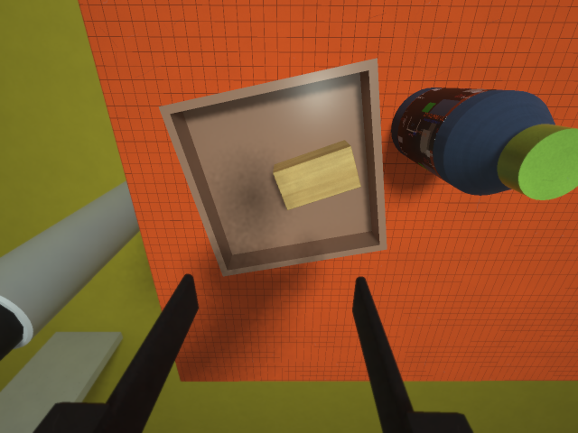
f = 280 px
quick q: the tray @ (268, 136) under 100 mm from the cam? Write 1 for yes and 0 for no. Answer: 0
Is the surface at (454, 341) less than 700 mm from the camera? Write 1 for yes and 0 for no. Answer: 1
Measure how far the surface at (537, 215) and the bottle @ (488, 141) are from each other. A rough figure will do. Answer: Roughly 191 mm in a straight line.
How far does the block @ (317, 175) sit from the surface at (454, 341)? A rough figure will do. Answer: Approximately 280 mm.
